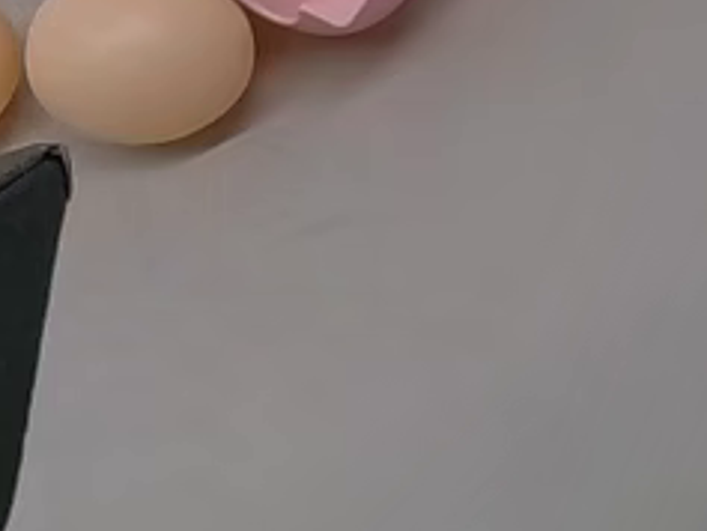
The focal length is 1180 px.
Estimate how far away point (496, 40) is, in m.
0.253
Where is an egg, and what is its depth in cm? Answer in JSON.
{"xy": [138, 46], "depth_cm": 23.8}
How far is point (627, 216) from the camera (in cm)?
21.8
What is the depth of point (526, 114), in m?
0.238
